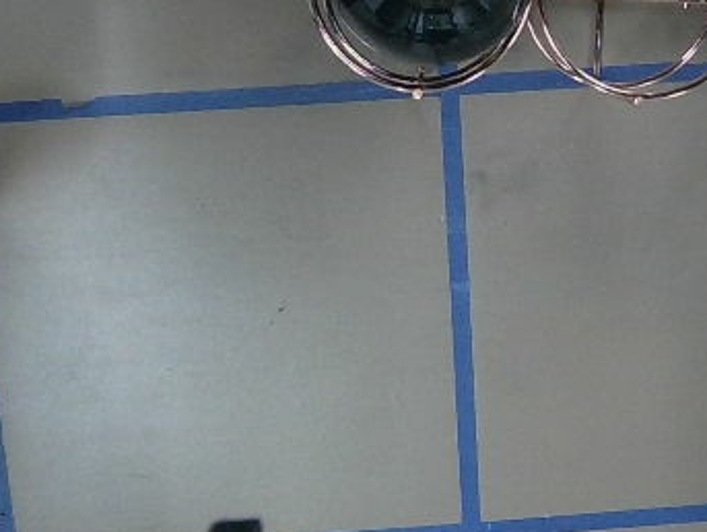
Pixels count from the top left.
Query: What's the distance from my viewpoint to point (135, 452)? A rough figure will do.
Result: 21 inches
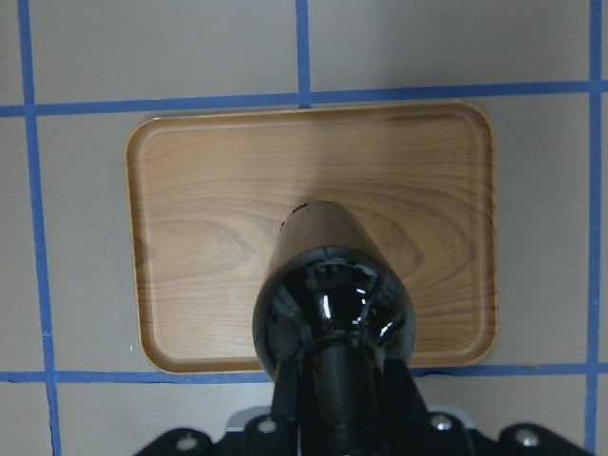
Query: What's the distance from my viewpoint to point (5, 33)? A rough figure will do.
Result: 15 inches
